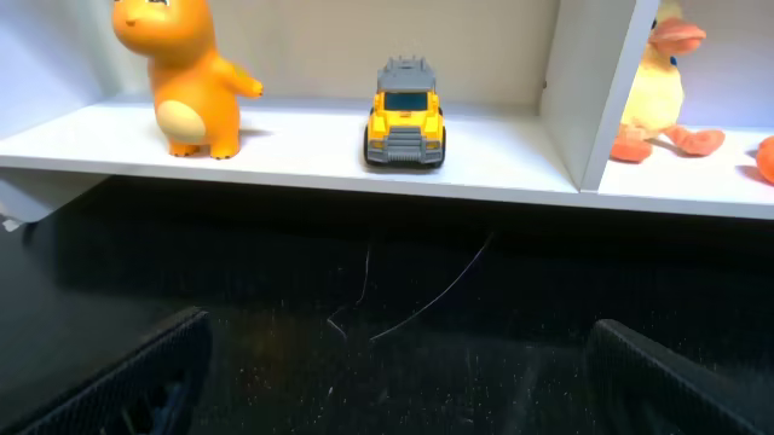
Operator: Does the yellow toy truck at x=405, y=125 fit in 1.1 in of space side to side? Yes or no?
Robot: No.
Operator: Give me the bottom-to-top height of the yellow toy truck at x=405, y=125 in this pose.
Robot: 2.8 in.
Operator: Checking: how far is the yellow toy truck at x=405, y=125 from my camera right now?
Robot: 10.9 in.
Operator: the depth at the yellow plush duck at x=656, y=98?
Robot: 12.5 in.
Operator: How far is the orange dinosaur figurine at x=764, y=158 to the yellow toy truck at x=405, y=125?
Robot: 10.3 in.
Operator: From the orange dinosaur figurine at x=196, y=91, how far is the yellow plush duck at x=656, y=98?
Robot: 14.4 in.
